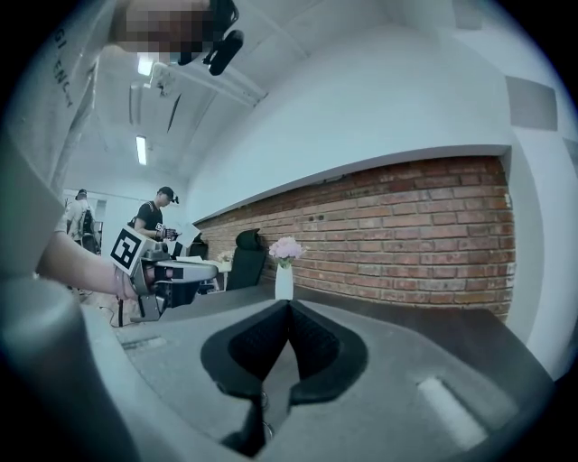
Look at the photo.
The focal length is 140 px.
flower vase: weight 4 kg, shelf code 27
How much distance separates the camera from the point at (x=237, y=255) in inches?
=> Roughly 48.7in
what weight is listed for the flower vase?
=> 4 kg
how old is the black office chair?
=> can't tell from the photo
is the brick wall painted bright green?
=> no, it's reddish-brown
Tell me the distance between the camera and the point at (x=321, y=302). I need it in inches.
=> Roughly 24.1in
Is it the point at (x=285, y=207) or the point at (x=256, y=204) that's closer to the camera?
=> The point at (x=285, y=207)
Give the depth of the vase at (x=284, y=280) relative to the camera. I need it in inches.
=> Roughly 21.7in
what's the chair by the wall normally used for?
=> sitting on
